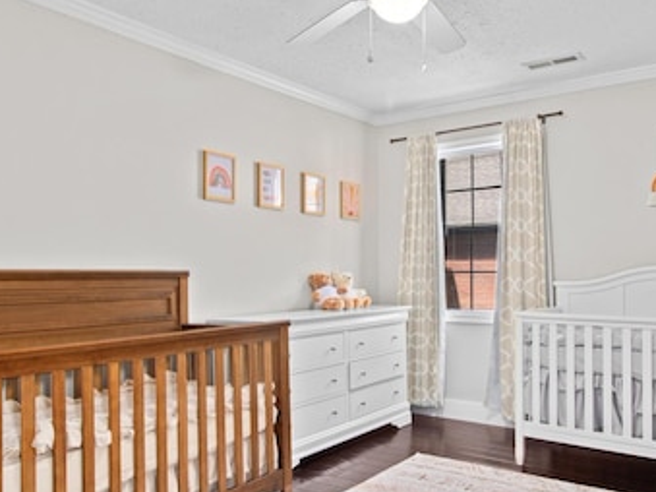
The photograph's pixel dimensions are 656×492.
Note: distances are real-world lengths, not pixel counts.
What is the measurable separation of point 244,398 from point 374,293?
7.77 ft

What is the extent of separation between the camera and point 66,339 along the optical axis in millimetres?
2722

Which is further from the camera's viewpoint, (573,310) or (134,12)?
(573,310)

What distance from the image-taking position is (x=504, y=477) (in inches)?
119

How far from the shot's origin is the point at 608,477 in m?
3.03

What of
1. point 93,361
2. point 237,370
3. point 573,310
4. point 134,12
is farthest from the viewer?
point 573,310

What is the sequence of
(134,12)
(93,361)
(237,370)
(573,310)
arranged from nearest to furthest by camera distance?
(93,361) < (237,370) < (134,12) < (573,310)

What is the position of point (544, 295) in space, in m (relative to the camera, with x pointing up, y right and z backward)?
(-0.34, 1.46, -3.97)

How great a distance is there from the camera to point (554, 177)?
160 inches

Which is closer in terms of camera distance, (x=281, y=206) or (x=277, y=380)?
(x=277, y=380)

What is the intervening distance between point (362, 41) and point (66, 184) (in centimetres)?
169

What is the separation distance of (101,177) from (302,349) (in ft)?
4.53

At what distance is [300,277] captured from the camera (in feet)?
13.8

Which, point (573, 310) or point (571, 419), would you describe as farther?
point (573, 310)

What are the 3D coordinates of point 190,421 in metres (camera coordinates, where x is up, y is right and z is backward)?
(-0.69, -0.53, -2.33)

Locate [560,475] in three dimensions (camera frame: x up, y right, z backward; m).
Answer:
(-1.23, 1.24, -3.06)

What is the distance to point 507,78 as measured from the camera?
396 centimetres

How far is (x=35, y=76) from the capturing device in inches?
111

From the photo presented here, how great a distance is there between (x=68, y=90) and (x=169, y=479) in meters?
1.84

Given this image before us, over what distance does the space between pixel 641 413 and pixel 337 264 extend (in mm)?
2333

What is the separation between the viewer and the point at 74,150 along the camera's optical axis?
2931mm

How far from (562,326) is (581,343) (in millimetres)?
140

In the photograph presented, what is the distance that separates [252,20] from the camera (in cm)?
314
